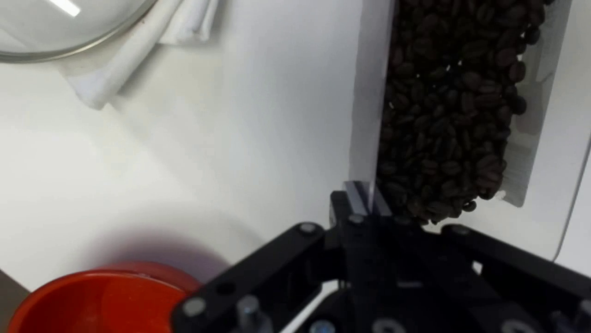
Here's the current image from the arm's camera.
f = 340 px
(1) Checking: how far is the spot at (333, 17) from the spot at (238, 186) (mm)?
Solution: 136
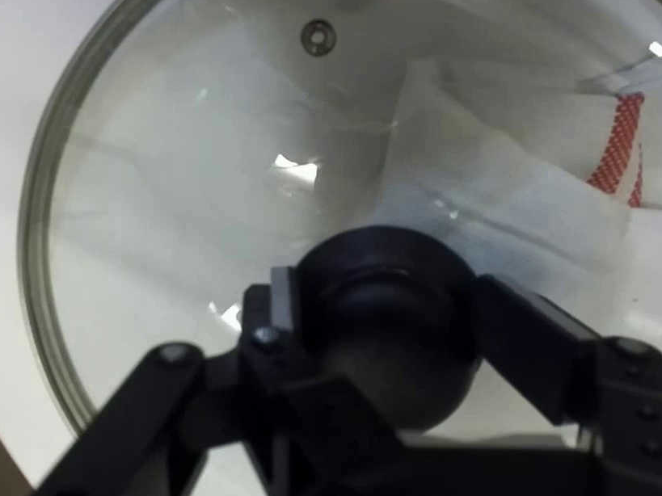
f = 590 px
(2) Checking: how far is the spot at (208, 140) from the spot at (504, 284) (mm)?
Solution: 108
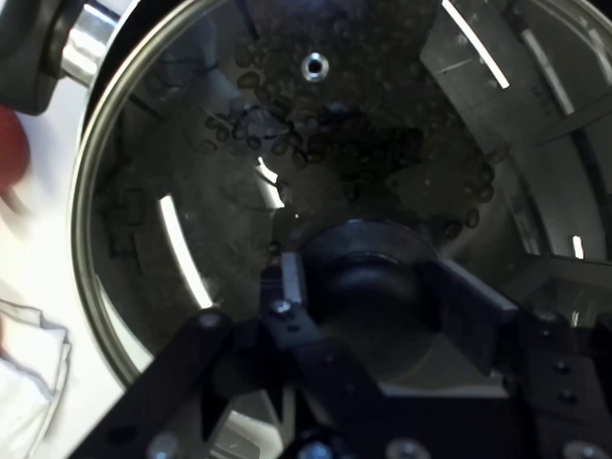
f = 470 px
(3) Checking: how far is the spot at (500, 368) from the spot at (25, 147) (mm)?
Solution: 305
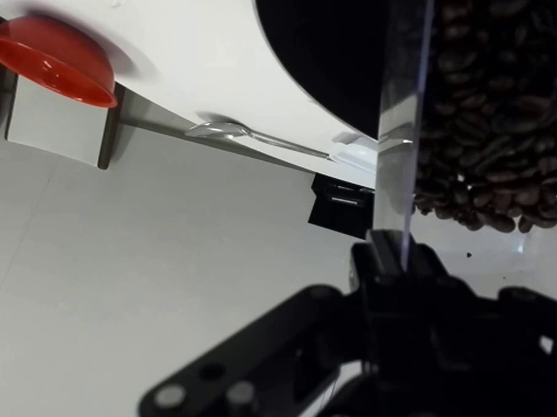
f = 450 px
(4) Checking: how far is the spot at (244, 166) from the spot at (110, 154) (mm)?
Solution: 537
